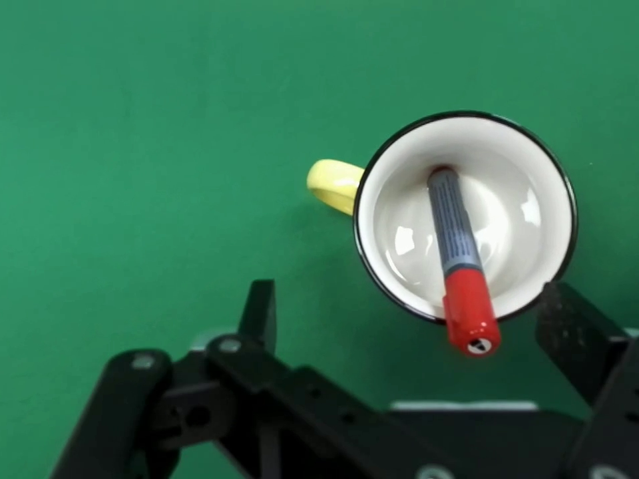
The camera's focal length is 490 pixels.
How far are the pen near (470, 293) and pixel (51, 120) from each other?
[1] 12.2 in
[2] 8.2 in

[1] 12.2 in

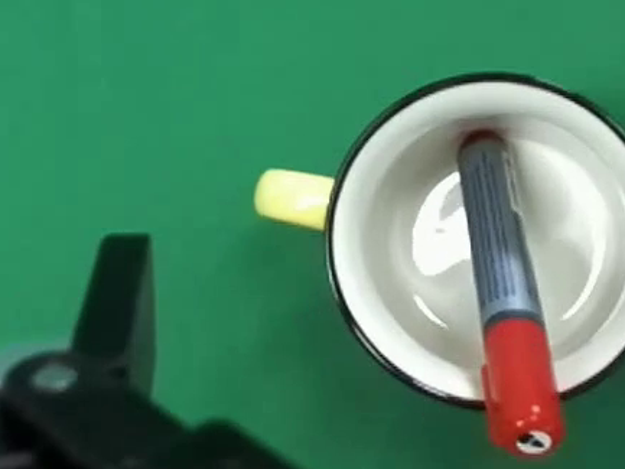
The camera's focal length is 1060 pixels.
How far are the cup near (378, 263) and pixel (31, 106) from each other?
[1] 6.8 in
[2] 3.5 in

[1] 6.8 in

